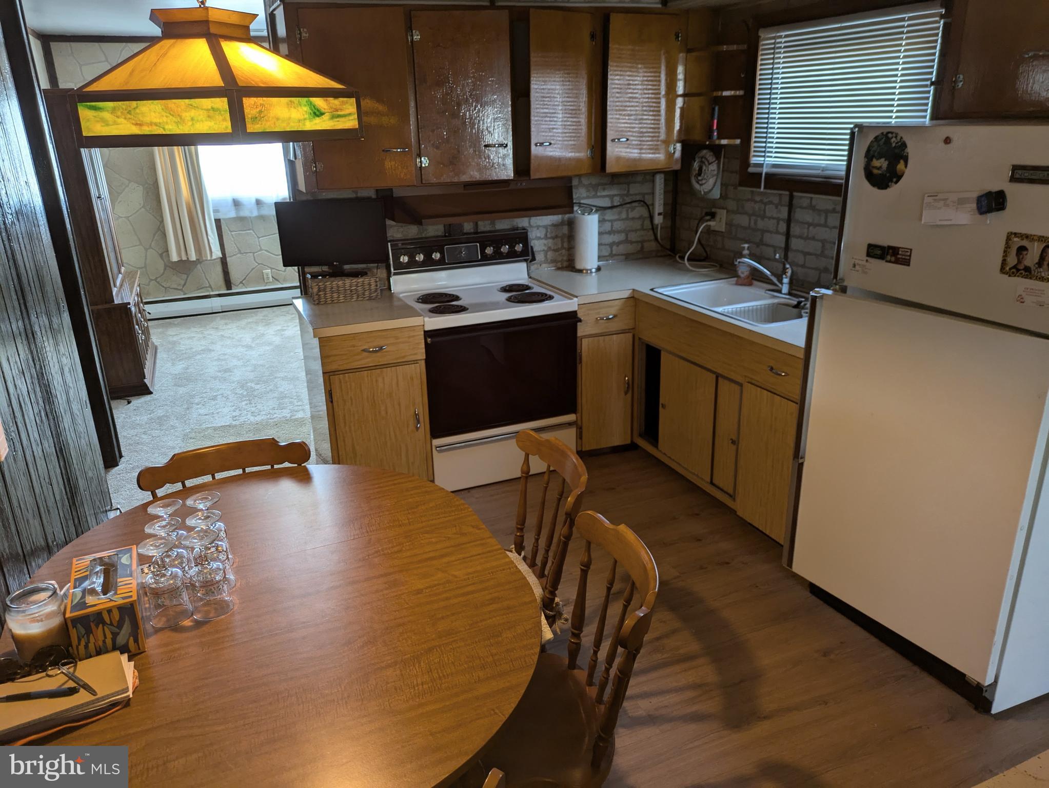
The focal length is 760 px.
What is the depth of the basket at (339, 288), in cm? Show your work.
Endpoints: (308, 290), (380, 287)
Actual span ~ 36.0 cm
Span in pixels = sqrt((380 - 308)**2 + (290 - 287)**2) = 72 px
Distance from the camera = focal length * actual span / span in pixels = 760 * 36.0 / 72 = 380.0 cm
